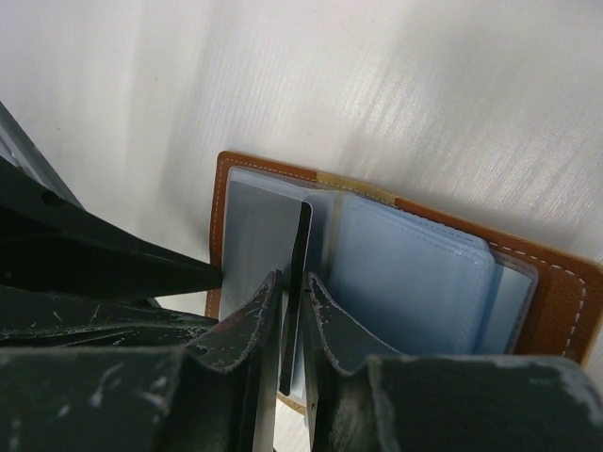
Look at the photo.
Q: Can you tell if pixel (99, 327) is more than 10 in away from the camera?
A: no
Q: Depth of pixel (278, 45) from the viewer in inches? Just the number.
A: 6.1
Q: Pick the nearer of pixel (454, 131) and pixel (336, 68).
A: pixel (454, 131)
Q: How far is pixel (426, 18) from where the picture was taken in inches? Just the number.
A: 4.6
Q: Estimate the distance from the camera to pixel (220, 69). Answer in inches. Just the number.
A: 7.1
Q: distance from pixel (454, 131) to pixel (426, 18) in inches? Just the number.
A: 1.5
Q: Is pixel (93, 109) less than 4 in out from the lens?
A: no
Q: What is the direct line distance between pixel (93, 109) and pixel (336, 68) in inches? Just the number.
A: 8.6
